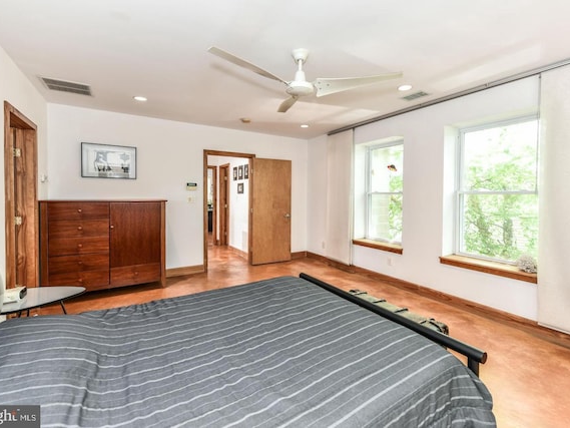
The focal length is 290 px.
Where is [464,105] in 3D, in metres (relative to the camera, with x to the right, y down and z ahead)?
(2.04, -1.23, 3.31)

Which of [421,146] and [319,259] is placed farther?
[319,259]

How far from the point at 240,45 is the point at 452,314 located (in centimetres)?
338

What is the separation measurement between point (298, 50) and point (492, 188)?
2662 mm

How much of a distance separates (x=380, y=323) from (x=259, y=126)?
13.4 feet

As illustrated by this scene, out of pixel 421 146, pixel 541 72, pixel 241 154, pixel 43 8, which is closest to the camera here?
pixel 43 8

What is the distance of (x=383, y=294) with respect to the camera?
389 centimetres

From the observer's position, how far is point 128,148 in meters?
4.37

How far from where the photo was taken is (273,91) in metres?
3.28

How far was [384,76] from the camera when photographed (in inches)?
85.5

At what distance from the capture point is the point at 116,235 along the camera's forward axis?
12.2ft

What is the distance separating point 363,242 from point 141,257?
3289 millimetres

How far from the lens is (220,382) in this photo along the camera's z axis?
1.11 metres

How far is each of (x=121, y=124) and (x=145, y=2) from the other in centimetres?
289

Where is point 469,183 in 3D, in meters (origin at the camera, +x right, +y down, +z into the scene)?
(2.25, -0.37, 3.55)

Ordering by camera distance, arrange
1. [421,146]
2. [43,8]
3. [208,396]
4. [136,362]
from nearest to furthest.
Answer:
[208,396] < [136,362] < [43,8] < [421,146]

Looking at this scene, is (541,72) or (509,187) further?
(509,187)

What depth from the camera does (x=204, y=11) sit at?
1907mm

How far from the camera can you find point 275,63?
2604mm

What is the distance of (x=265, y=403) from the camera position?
991 mm

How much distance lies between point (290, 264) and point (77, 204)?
349cm

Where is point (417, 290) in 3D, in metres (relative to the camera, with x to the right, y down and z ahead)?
(1.77, 1.02, 3.90)
